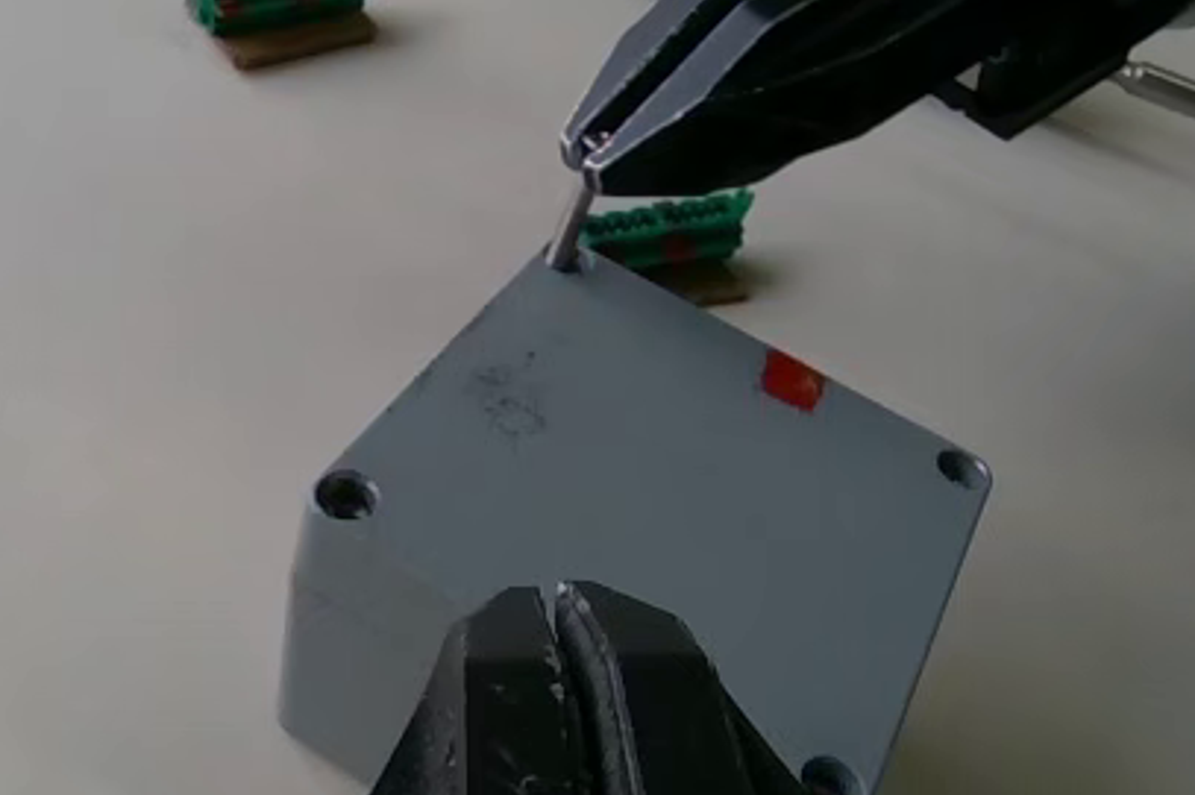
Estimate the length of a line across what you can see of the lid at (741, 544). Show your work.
Actual size ≈ 7.6 cm
Opposite edges: (387, 411), (939, 619)
Apparent size = √((939 − 387)² + (619 − 411)²) = 590 px
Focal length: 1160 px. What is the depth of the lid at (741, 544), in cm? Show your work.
Distance = focal length × actual size / apparent size = 1160 × 7.6 / 590 = 14.9 cm
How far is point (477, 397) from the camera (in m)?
0.156
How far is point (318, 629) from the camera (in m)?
0.156
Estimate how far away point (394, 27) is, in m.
0.305
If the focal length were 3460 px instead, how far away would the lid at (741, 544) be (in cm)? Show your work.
Distance = focal length × actual size / apparent size = 3460 × 7.6 / 590 = 44.6 cm
